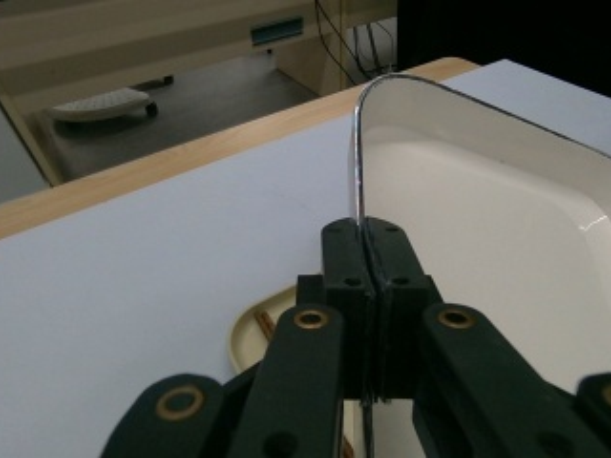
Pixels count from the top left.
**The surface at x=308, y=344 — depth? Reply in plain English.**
Roughly 0.2 ft.

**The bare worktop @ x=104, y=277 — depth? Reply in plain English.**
Roughly 1.1 ft.

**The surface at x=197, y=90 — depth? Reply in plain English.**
Roughly 6.5 ft.

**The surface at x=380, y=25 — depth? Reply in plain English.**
Roughly 5.9 ft.

